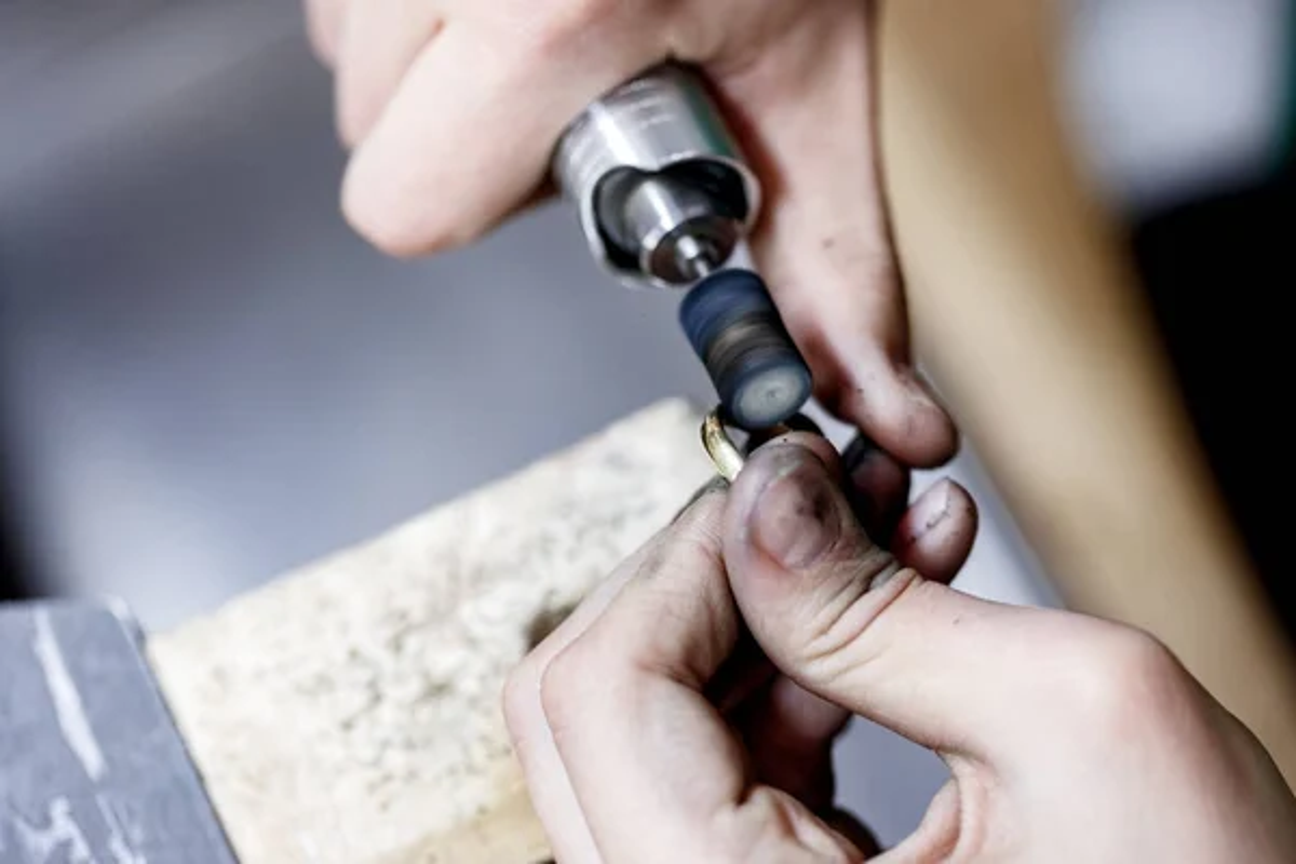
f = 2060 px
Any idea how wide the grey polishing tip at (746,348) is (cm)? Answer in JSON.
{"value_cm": 1.2}

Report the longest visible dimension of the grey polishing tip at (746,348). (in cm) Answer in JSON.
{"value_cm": 2.3}

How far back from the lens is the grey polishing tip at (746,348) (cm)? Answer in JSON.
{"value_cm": 28.3}

